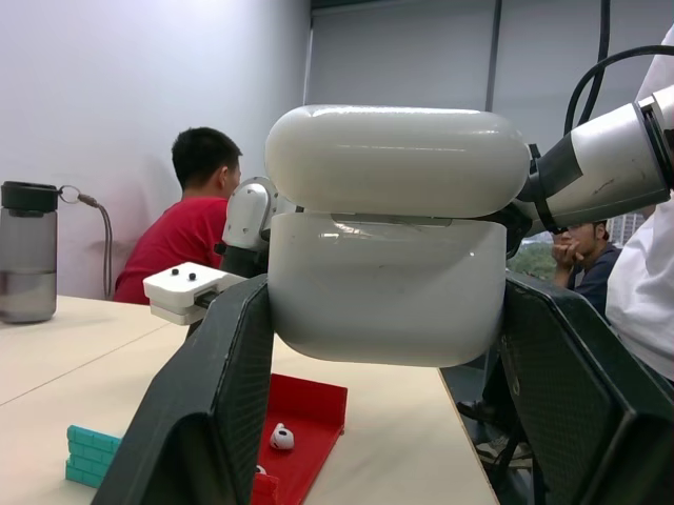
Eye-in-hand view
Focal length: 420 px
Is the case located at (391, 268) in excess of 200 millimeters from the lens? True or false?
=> false
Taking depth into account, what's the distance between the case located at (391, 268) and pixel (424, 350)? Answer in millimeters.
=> 19 millimeters
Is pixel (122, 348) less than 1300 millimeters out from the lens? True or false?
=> true
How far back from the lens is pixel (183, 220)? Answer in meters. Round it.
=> 1.02 meters
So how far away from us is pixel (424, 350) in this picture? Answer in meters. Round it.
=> 0.09 meters
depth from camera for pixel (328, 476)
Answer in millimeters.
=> 286 millimeters
